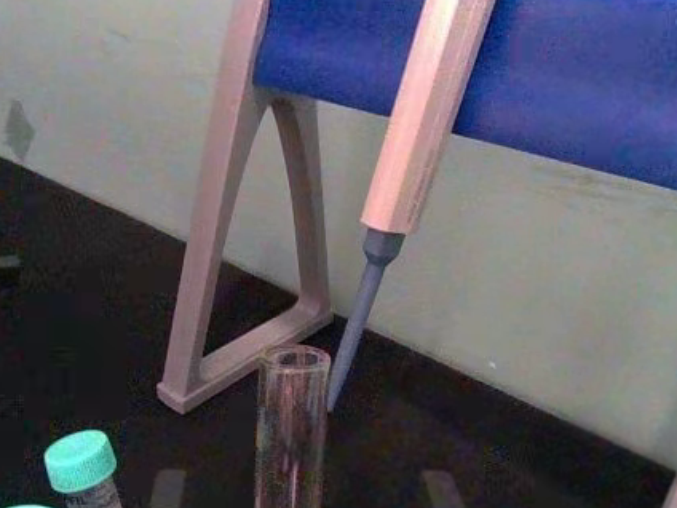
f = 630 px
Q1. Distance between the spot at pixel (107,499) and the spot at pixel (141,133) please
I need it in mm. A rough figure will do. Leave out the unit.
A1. 476

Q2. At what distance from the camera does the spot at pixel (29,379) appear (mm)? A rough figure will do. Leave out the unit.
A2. 411

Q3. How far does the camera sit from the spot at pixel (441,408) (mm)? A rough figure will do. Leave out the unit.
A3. 428

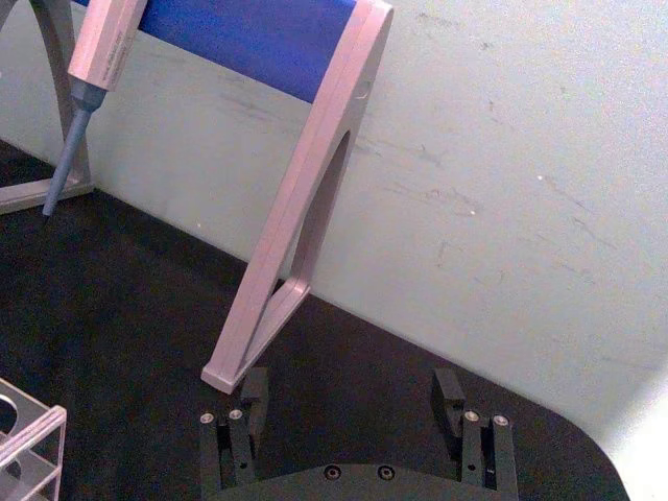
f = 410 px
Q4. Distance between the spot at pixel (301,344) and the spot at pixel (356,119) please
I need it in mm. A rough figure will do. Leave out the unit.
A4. 201

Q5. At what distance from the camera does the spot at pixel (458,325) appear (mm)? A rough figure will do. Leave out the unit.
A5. 422

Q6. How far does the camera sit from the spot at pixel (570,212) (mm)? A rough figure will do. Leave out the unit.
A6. 359

